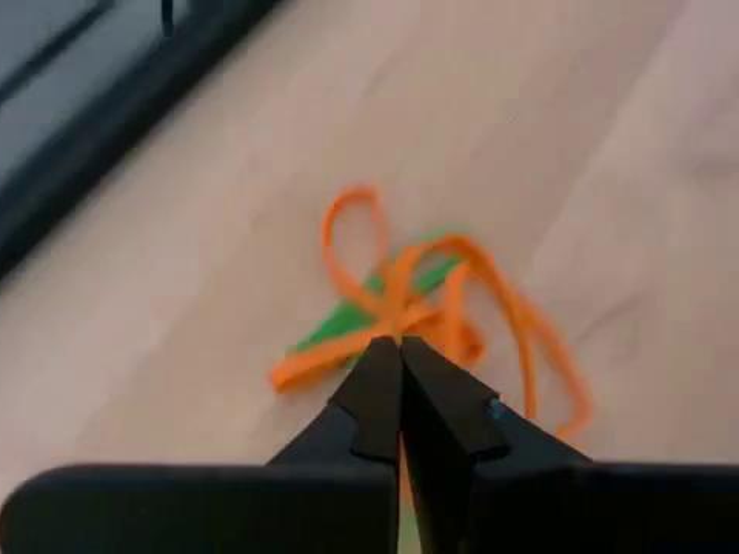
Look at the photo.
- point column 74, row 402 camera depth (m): 0.170
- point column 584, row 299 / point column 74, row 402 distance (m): 0.187
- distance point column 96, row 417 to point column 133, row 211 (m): 0.082
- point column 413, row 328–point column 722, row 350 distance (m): 0.110
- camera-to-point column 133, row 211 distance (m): 0.199
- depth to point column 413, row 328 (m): 0.169
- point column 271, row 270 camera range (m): 0.189
